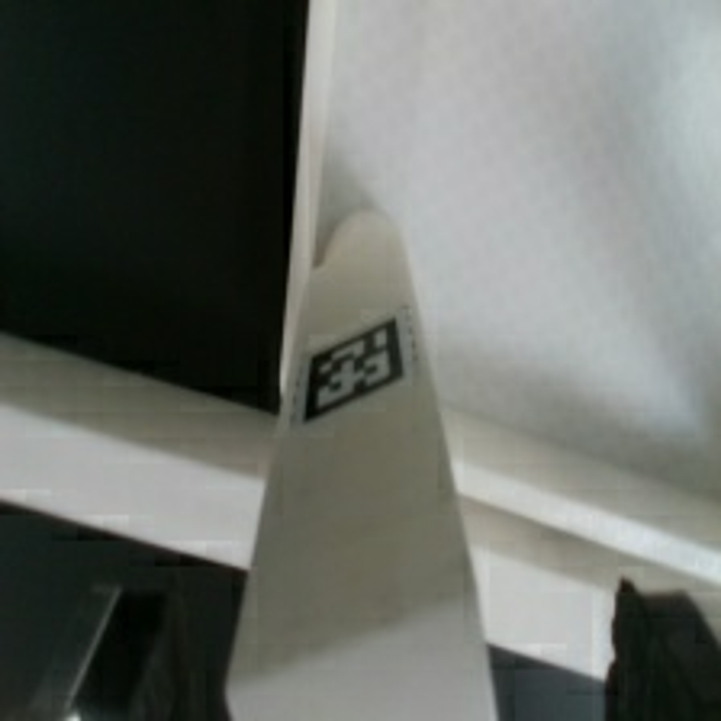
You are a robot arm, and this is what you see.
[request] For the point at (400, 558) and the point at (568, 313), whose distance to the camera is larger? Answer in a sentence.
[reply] The point at (568, 313) is the farther one.
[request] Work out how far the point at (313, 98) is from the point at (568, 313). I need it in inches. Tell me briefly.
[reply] About 3.9 inches, straight-line.
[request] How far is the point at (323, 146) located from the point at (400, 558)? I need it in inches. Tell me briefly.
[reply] Roughly 4.7 inches in a straight line.
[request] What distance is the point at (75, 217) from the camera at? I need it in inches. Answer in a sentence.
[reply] It's roughly 6.9 inches from the lens.
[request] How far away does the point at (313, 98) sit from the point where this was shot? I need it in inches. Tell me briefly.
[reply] 6.5 inches.
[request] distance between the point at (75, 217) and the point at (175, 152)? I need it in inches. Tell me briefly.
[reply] About 1.5 inches apart.
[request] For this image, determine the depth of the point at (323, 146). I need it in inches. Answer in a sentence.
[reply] It's about 6.7 inches away.
